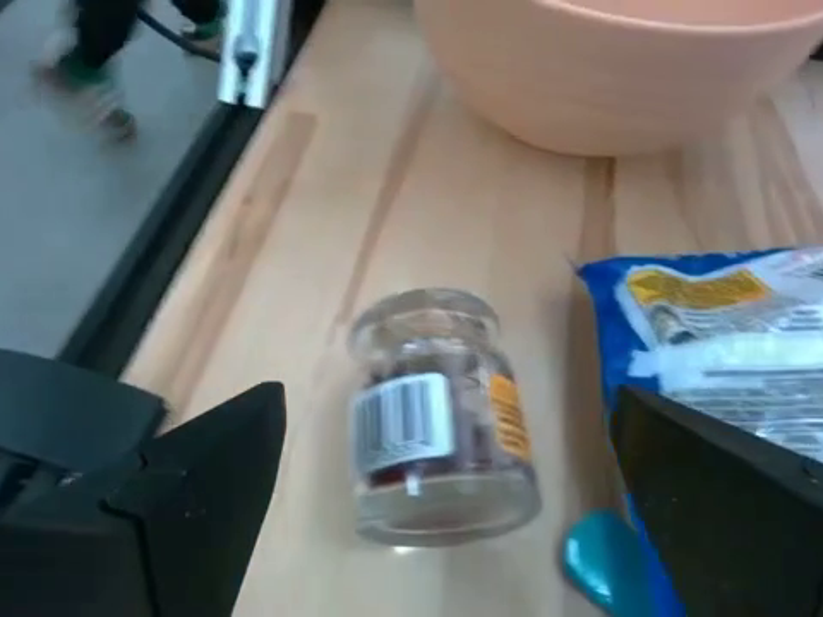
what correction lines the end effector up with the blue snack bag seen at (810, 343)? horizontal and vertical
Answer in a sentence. That's 81 millimeters to the right and 6 millimeters up.
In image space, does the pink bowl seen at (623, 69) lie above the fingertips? Yes.
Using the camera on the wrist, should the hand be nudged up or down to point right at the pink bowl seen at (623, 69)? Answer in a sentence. The answer is up.
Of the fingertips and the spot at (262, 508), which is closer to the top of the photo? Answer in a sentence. The fingertips are nearer the top of the photo than the spot at (262, 508).
